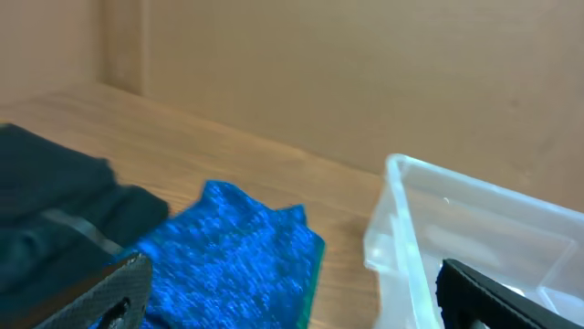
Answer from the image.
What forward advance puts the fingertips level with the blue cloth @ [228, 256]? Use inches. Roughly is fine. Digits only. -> 6
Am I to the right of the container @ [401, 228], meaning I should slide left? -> no
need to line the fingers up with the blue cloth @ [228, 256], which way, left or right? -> left
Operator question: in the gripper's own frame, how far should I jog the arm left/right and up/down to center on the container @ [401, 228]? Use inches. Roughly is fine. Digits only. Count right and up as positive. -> (4, -4)
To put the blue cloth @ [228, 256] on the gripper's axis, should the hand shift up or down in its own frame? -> down
